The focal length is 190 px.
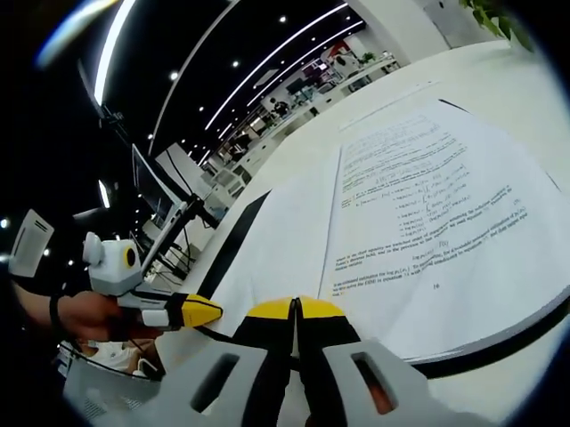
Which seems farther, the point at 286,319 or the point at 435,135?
the point at 435,135

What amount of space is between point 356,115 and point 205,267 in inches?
20.61

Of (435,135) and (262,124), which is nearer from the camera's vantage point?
(435,135)

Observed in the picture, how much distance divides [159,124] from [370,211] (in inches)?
168.10

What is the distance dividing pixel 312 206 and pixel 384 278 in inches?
5.39

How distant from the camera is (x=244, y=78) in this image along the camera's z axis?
3992 millimetres

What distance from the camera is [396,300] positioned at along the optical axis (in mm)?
79

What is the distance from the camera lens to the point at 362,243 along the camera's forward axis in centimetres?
12.5

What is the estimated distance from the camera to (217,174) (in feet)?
10.289

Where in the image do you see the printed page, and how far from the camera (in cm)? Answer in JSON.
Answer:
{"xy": [427, 231], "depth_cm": 9.1}

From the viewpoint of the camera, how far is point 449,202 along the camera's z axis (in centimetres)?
8.9

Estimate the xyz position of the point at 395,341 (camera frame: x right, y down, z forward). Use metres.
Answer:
(0.048, 0.057, 0.063)

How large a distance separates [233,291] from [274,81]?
21.011ft

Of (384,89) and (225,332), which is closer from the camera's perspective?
(225,332)

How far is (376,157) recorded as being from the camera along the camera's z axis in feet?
0.631

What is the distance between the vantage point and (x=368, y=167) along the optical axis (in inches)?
7.47

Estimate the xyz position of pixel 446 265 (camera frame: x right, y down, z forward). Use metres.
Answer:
(0.078, 0.024, 0.069)

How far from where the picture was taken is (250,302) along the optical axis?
0.167 m
